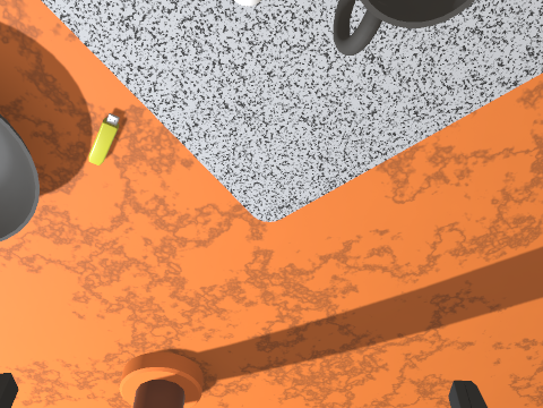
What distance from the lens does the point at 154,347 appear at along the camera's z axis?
1.980 ft

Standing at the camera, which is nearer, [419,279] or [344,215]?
[344,215]

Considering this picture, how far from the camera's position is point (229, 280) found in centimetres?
54.1

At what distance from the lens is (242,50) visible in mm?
393

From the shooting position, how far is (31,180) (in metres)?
0.429

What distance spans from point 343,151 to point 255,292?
0.596ft

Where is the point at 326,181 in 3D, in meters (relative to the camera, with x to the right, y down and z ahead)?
(0.045, -0.018, 0.466)

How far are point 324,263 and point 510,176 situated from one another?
7.10 inches

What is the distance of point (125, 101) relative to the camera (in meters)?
0.419

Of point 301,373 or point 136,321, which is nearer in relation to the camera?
point 136,321

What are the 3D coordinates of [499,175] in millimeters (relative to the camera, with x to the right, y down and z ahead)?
(190, -24, 467)

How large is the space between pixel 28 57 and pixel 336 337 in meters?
0.397

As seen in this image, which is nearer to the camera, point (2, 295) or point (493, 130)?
point (493, 130)

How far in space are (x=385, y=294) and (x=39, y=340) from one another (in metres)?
0.362

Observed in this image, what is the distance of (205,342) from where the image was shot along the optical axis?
60.0 centimetres

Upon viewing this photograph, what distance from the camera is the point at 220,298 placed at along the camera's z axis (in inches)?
21.92

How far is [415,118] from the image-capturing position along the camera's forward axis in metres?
0.430
